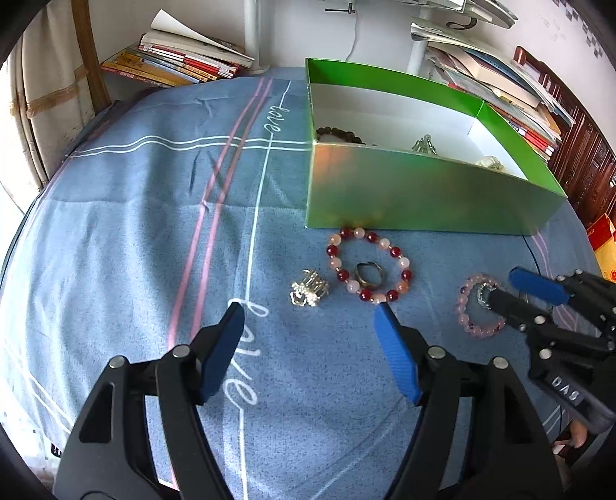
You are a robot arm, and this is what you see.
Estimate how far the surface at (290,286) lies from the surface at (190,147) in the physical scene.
19.5 cm

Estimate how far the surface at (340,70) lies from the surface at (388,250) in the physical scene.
22.3 cm

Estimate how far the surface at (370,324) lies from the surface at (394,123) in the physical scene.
26.3 cm

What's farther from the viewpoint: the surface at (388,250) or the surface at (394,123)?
the surface at (394,123)

